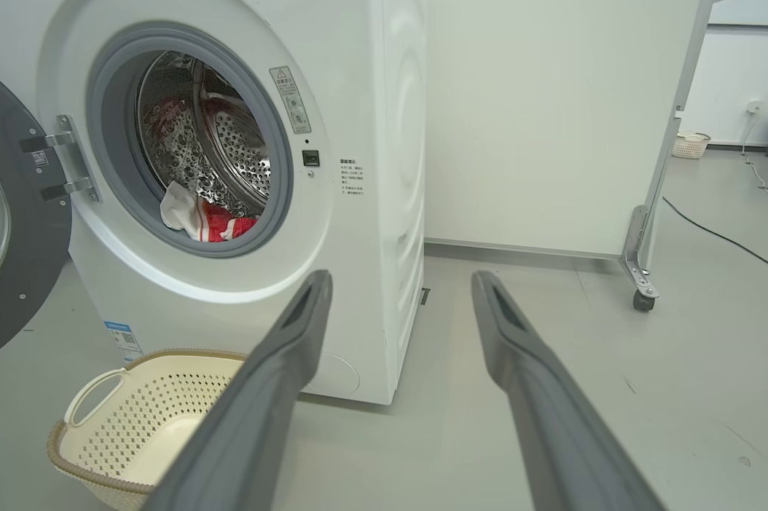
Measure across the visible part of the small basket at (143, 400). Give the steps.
True size ~ 24.0 cm
Edges: (85, 484), (180, 349)
Apparent size = sqrt((180 - 85)**2 + (484 - 349)**2) = 165 px
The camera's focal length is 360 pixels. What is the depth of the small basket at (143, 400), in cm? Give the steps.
Depth = focal length * true size / apparent size = 360 * 24.0 / 165 = 52.4 cm
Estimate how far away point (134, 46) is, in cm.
45.6
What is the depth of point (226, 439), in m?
0.061
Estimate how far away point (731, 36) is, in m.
2.277
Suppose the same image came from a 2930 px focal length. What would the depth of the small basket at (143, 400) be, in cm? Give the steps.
Depth = focal length * true size / apparent size = 2930 * 24.0 / 165 = 426.2 cm
